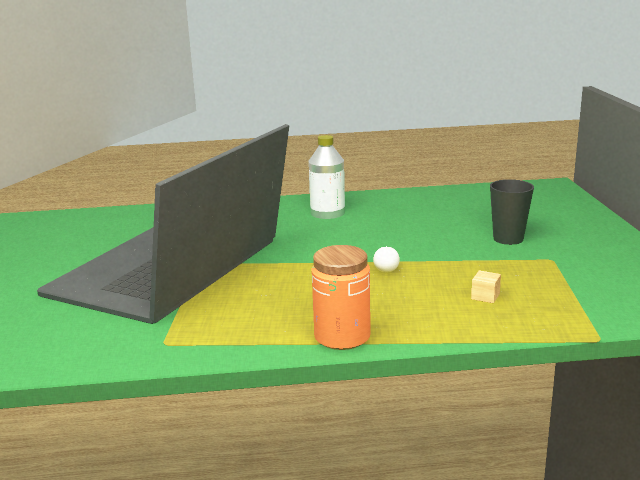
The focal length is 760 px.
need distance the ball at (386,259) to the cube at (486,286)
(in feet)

Roughly 0.6 ft.

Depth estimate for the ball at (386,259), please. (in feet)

Roughly 4.0 ft.

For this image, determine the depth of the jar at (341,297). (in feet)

Roughly 3.2 ft.

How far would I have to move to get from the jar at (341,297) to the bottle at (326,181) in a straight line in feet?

Roughly 1.7 ft.

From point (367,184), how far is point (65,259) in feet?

Roughly 10.8 ft.

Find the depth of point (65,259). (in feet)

Roughly 4.4 ft.

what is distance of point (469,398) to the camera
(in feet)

Roughly 8.1 ft.

